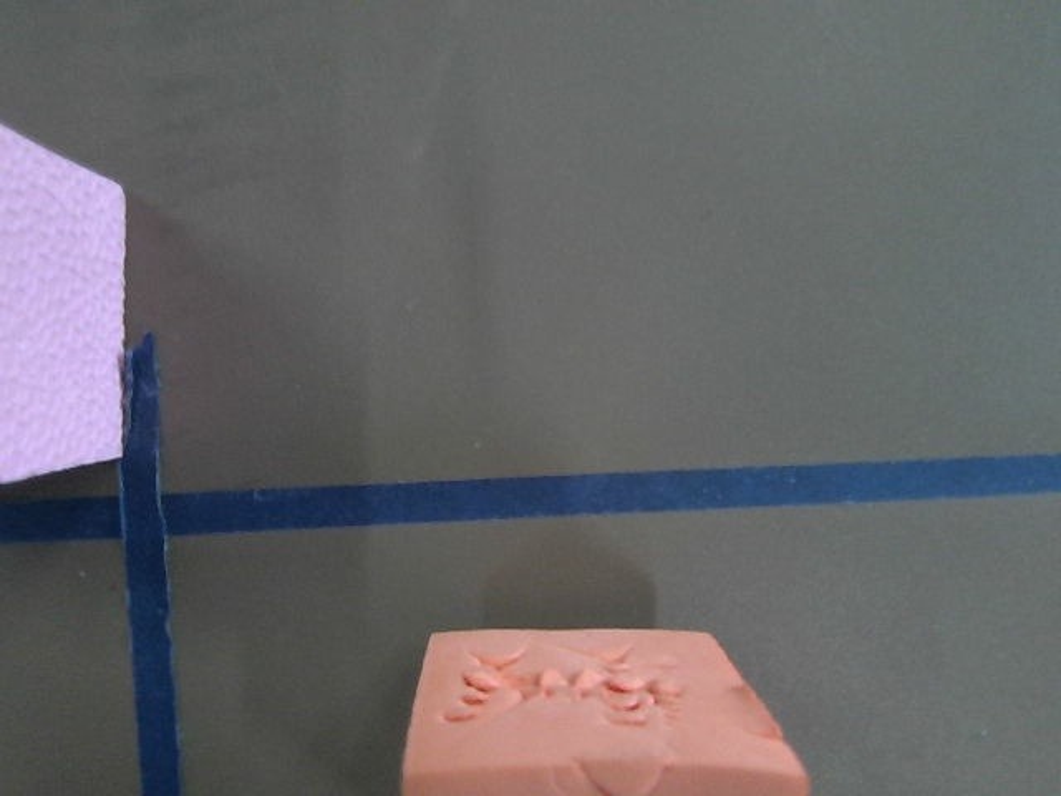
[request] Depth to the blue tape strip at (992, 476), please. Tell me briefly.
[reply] Roughly 18.8 cm from the viewpoint.
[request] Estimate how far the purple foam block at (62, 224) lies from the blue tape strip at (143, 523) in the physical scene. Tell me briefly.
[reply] Approximately 6.8 cm.
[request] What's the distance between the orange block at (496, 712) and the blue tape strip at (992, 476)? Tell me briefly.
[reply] The distance is about 13.6 cm.
